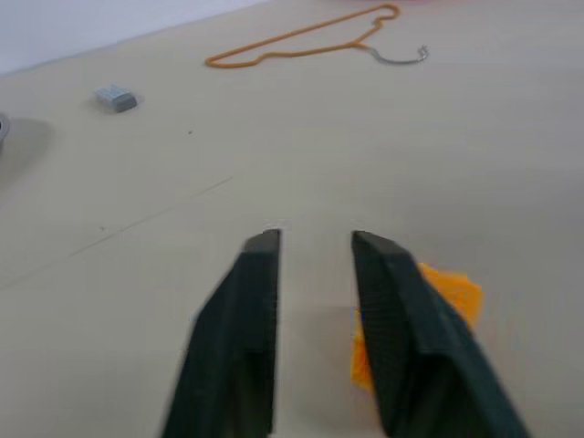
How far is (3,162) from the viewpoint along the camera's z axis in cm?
31.1

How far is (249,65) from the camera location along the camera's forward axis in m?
0.423

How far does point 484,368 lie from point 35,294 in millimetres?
222

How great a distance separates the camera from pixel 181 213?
236 mm

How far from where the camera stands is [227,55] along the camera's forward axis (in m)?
0.451

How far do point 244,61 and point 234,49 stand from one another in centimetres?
4.0

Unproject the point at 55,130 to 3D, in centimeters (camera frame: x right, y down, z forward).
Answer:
(-23.0, -8.7, 34.6)

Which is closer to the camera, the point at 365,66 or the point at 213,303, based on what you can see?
the point at 213,303

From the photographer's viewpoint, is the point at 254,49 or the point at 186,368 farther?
the point at 254,49

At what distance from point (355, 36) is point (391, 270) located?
47.2 centimetres

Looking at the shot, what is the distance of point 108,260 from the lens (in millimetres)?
210

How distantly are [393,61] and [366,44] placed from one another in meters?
0.076

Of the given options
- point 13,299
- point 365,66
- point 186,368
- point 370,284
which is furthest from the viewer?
point 365,66

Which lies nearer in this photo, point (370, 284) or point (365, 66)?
point (370, 284)

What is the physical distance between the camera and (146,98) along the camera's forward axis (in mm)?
386

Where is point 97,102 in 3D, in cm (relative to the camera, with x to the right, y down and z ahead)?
(-21.3, -12.9, 38.9)

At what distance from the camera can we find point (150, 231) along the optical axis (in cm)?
22.5

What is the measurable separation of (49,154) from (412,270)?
34.4cm

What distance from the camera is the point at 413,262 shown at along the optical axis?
7.4 centimetres

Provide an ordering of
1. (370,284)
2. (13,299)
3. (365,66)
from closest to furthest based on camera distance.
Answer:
(370,284)
(13,299)
(365,66)

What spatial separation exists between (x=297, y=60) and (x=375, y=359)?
416 mm

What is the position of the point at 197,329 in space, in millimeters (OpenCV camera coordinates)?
(-17, 20, 64)

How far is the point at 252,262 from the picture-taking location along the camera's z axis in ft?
0.246
